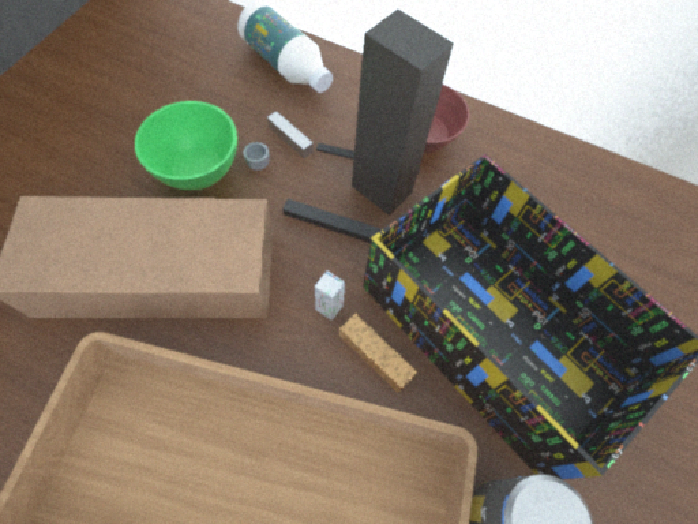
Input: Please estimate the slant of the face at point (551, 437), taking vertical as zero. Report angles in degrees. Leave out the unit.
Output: 0
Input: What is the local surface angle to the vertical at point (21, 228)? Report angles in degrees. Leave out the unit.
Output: 90
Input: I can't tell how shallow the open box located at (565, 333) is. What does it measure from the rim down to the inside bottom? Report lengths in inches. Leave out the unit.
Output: 4
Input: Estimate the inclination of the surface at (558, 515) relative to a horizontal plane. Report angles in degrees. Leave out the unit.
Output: 0
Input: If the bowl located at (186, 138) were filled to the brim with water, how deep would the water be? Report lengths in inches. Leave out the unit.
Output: 2
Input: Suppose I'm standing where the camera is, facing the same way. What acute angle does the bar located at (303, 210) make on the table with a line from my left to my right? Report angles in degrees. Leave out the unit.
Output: 19
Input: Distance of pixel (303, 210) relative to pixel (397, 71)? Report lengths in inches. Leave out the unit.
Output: 9
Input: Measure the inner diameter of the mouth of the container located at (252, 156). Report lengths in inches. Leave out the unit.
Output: 1
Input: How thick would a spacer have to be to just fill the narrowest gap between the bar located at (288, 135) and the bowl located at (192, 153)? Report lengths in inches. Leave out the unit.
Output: 2
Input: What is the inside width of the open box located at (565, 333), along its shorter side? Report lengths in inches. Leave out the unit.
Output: 6
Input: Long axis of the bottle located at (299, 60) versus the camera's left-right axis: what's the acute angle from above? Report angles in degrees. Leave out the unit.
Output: 49
